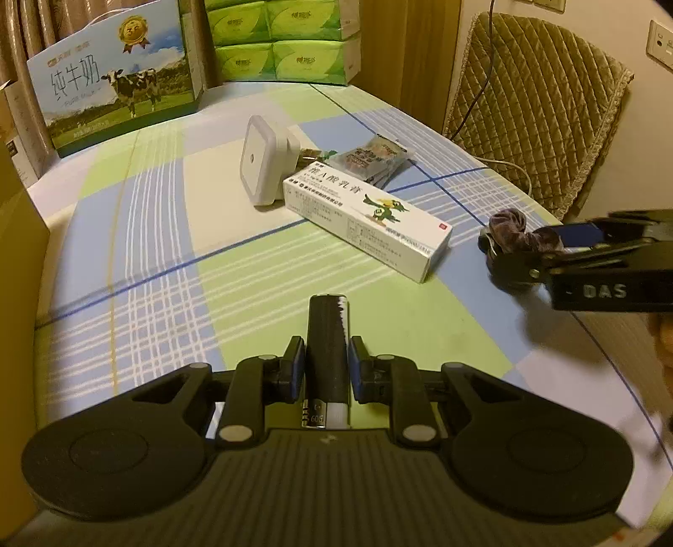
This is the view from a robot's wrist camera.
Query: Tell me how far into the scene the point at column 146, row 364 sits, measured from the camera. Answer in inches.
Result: 6.4 in
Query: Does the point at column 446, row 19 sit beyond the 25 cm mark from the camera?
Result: Yes
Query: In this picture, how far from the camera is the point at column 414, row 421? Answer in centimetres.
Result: 6.4 cm
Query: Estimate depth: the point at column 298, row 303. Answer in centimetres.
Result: 19.4 cm
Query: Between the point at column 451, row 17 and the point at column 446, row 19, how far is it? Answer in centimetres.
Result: 1.7 cm
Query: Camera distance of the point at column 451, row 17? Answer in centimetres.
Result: 59.7 cm
